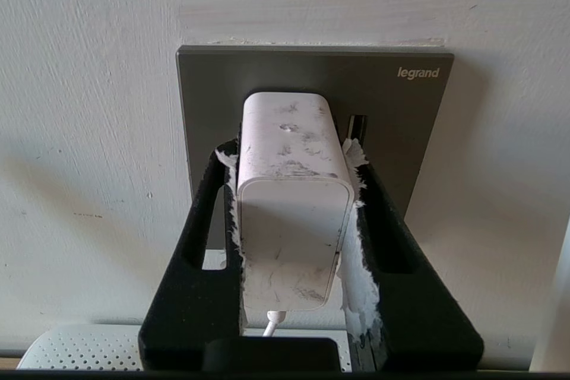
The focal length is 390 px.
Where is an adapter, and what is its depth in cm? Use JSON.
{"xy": [294, 214], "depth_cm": 10.1}
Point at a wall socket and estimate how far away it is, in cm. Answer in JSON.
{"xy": [406, 106], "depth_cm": 13.9}
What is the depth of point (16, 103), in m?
0.150
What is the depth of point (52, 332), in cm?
21.9
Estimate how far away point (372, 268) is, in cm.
8.1
